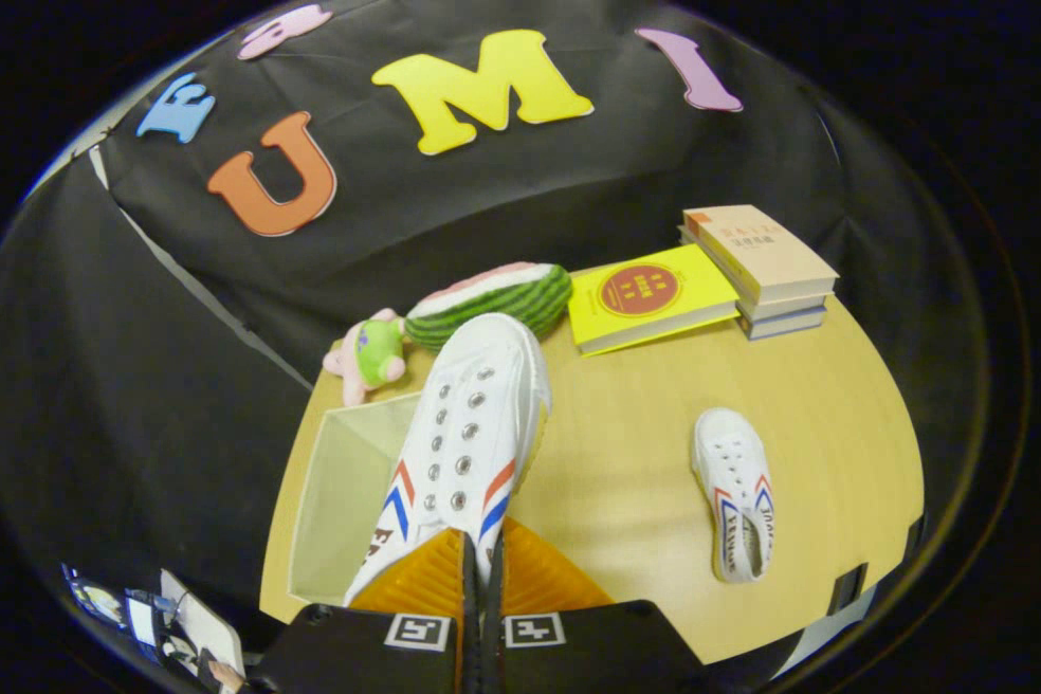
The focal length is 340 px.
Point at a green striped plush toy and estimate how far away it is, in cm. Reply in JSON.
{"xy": [521, 289], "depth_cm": 49.4}
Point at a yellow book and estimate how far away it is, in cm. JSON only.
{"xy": [657, 294], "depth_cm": 47.2}
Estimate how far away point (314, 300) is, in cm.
79.4
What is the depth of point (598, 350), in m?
0.518
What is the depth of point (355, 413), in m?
0.389
